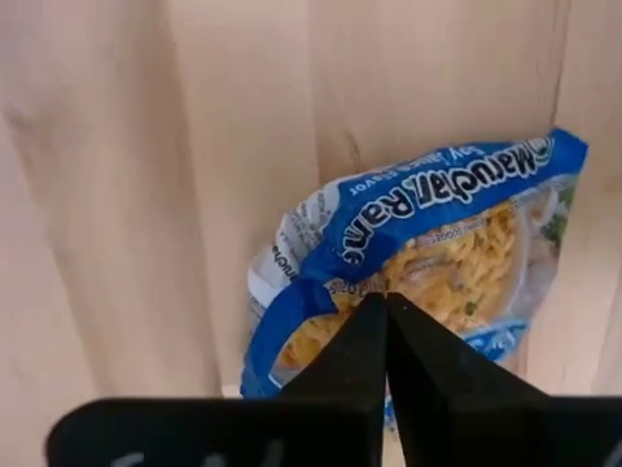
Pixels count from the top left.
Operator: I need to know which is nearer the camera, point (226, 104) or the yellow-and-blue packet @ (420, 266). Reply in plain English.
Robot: In the depth comparison of point (226, 104) and the yellow-and-blue packet @ (420, 266), the closer one is the yellow-and-blue packet @ (420, 266).
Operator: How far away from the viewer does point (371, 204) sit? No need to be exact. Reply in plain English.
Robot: Point (371, 204) appears at a camera distance of 4 inches.
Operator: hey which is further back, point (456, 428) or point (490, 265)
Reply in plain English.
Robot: Given point (456, 428) and point (490, 265), the farther one from the lens is point (490, 265).
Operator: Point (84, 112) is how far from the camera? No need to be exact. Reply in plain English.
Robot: Point (84, 112) appears at a camera distance of 5 inches.
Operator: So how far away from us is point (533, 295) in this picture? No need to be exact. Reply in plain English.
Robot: Point (533, 295) has a depth from the camera of 5 inches.
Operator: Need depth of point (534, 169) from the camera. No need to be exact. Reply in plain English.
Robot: The depth of point (534, 169) is 5 inches.
